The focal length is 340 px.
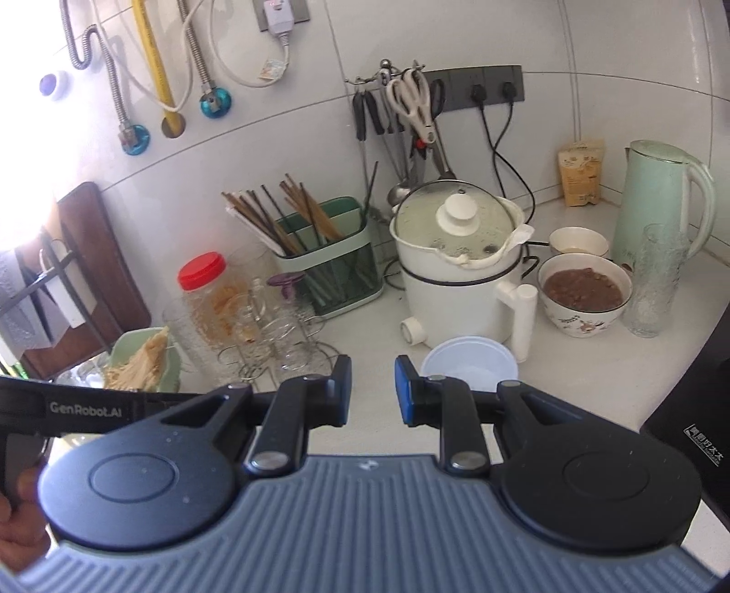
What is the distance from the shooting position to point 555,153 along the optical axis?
735 millimetres

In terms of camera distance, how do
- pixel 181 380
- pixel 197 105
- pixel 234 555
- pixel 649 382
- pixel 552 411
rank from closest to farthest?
pixel 234 555 → pixel 552 411 → pixel 649 382 → pixel 197 105 → pixel 181 380

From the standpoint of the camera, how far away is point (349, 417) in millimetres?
413

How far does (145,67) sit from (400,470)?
61.9 cm

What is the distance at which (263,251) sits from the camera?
560 mm

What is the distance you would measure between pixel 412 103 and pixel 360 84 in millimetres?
105

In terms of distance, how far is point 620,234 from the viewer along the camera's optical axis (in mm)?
491

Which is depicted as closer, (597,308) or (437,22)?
(597,308)

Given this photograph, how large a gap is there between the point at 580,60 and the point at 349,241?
77.2 centimetres

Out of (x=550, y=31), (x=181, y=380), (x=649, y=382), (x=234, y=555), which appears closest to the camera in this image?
(x=234, y=555)

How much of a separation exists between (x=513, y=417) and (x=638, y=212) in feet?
1.86

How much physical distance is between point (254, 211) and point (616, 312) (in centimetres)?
53.3

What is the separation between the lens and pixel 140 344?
0.43 metres

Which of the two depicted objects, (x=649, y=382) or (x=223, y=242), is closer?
(x=649, y=382)

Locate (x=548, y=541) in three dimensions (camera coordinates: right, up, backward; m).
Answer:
(0.027, -0.040, -0.035)

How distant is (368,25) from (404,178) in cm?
30.1

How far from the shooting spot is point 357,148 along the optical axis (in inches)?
22.98

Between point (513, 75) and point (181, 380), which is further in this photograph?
point (513, 75)

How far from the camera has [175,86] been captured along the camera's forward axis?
41.2cm

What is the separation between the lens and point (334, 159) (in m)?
0.58

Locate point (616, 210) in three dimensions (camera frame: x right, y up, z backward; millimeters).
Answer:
(652, 190, -706)

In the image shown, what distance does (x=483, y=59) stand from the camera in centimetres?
56.8

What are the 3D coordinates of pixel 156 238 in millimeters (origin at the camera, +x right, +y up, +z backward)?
(-392, 78, -522)
